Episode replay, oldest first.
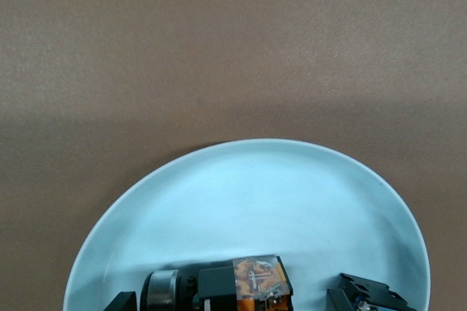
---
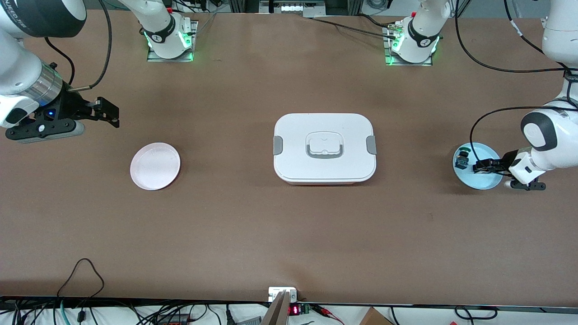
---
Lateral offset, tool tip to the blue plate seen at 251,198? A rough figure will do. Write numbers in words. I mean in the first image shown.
Right nine millimetres.

